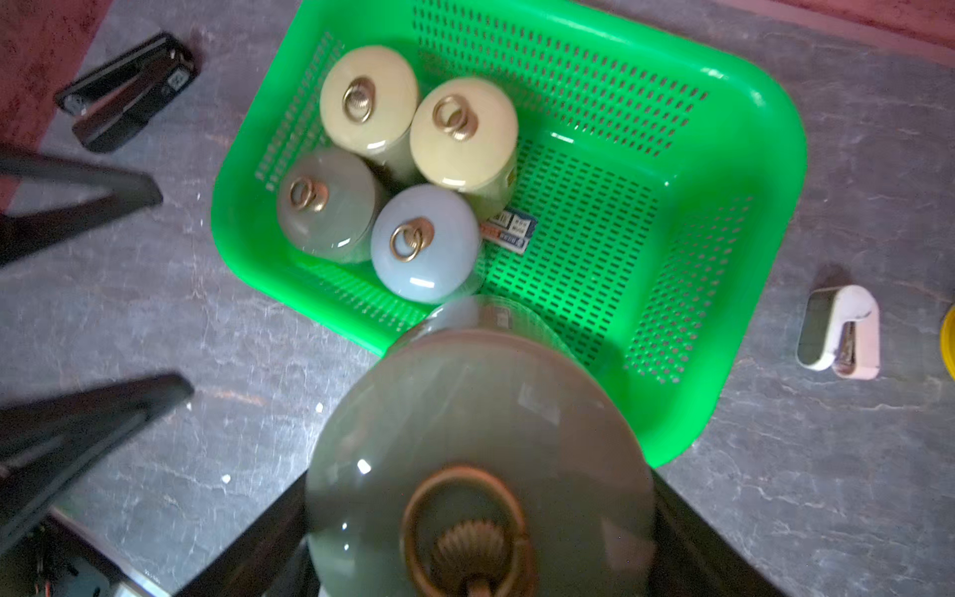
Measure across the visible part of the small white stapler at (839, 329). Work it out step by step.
Physical span ≈ 6.8 cm
Opposite edges: (837, 376), (842, 286)
Apparent span = √((842 − 837)² + (376 − 286)²) = 90 px
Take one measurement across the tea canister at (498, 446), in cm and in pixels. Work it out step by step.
Physical span ≈ 7.4 cm
Opposite edges: (315, 446), (639, 446)
Apparent span = 639 − 315 = 324 px
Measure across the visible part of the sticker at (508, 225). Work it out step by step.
Physical span ≈ 3.7 cm
Opposite edges: (500, 246), (516, 209)
Apparent span = √((516 − 500)² + (246 − 209)²) = 40 px
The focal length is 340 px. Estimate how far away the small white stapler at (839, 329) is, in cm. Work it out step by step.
Depth = focal length × physical span ÷ apparent span = 340 × 6.8 ÷ 90 = 25.7 cm
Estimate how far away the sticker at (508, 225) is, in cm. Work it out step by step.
Depth = focal length × physical span ÷ apparent span = 340 × 3.7 ÷ 40 = 31.4 cm
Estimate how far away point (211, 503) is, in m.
0.333
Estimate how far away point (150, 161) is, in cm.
38.9
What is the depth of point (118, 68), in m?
0.372
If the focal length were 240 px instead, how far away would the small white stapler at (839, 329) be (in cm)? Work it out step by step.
Depth = focal length × physical span ÷ apparent span = 240 × 6.8 ÷ 90 = 18.1 cm
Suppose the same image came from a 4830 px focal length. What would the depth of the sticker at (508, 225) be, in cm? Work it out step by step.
Depth = focal length × physical span ÷ apparent span = 4830 × 3.7 ÷ 40 = 446.8 cm
